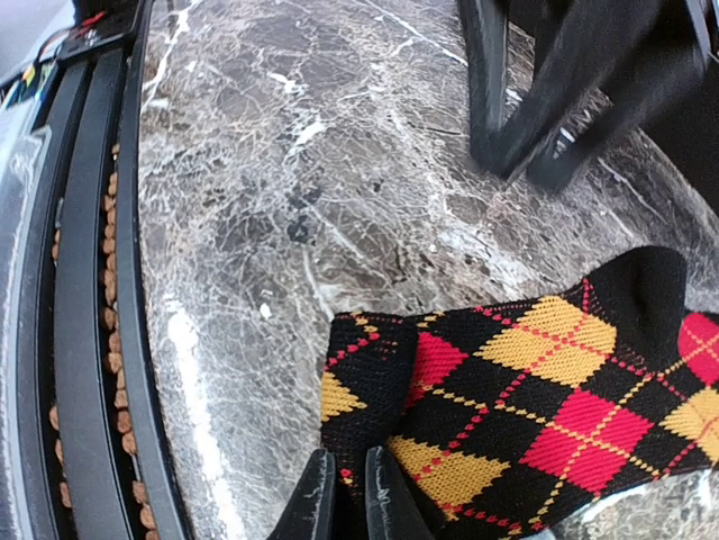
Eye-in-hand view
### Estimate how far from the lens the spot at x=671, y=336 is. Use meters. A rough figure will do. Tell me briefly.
About 0.11 m.

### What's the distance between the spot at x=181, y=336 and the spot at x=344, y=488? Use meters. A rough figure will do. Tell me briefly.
Roughly 0.07 m in a straight line.

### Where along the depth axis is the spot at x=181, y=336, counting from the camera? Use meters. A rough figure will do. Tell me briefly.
Roughly 0.12 m.

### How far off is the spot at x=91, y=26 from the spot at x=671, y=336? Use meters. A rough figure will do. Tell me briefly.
Looks like 0.44 m.

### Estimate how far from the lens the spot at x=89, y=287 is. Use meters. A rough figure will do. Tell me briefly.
Maybe 0.12 m.

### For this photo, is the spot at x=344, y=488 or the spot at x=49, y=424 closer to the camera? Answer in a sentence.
I'd say the spot at x=344, y=488.

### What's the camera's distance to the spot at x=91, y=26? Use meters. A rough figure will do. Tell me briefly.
Roughly 0.24 m.

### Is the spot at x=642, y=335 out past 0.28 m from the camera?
Nope.

